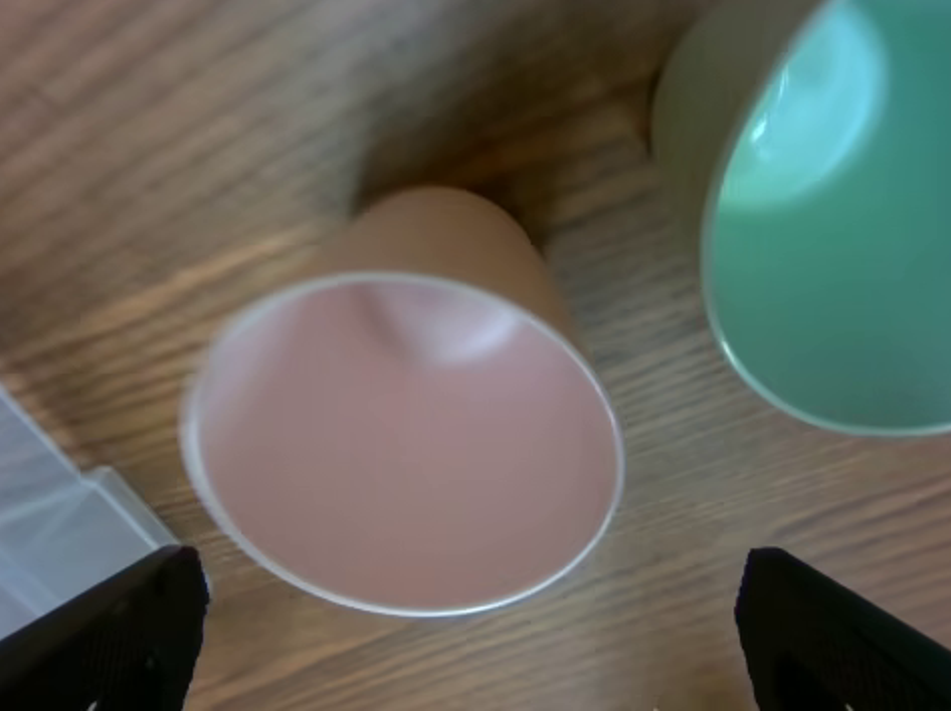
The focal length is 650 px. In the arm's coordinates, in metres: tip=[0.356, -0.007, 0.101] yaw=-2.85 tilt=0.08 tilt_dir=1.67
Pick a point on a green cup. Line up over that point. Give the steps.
Green cup: at (883, 115)
Where the gripper would land: (468, 290)
Offset right in the image ≈ 0.100 m
Offset up in the image ≈ 0.050 m
Image right, in the arm's axes = (cos(yaw), sin(yaw)) = (cos(-2.85), sin(-2.85)) = (-0.958, -0.287)
Image up, in the arm's axes = (-sin(yaw), cos(yaw)) = (0.287, -0.958)
Move = offset right · image right + offset up · image up = 0.100 · (-0.958, -0.287) + 0.050 · (0.287, -0.958) = (-0.081, -0.077) m
Goal = tip + move = (0.356, -0.007) + (-0.081, -0.077) = (0.275, -0.084) m
Length of the move = √((-0.081)² + (-0.077)²) = 0.112 m
Already lined up (within 0.02 m)? 0.112 ≥ 0.02, so no
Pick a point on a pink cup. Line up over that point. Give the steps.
Pink cup: at (393, 513)
Where the gripper would land: (468, 290)
Offset right in the image ≈ -0.016 m
Offset up in the image ≈ -0.029 m
Image right, in the arm's axes = (cos(yaw), sin(yaw)) = (cos(-2.85), sin(-2.85)) = (-0.958, -0.287)
Image up, in the arm's axes = (-sin(yaw), cos(yaw)) = (0.287, -0.958)
Move = offset right · image right + offset up · image up = -0.016 · (-0.958, -0.287) + (-0.029) · (0.287, -0.958) = (0.007, 0.032) m
Goal = tip + move = (0.356, -0.007) + (0.007, 0.032) = (0.363, 0.025) m
Length of the move = √(0.007² + 0.032²) = 0.033 m
Already lined up (within 0.02 m)? 0.033 ≥ 0.02, so no
